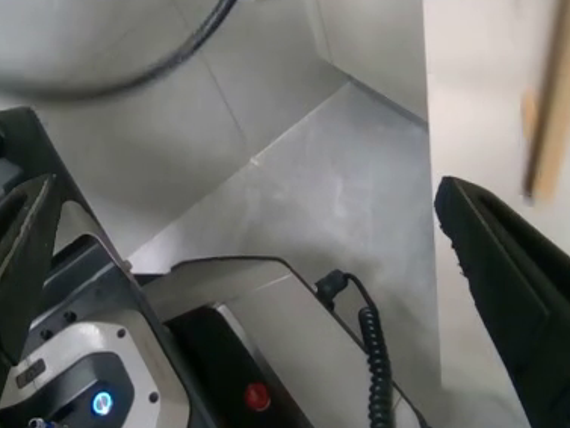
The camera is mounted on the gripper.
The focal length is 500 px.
| camera-nearest of point (192,286) and point (44,377) | point (44,377) |
| larger camera distance point (18,46) or point (259,217) | point (259,217) |
| line length point (44,377) to point (18,46) (cm) | 47.6 |
| which nearer point (262,395) vs point (41,96) | point (262,395) |
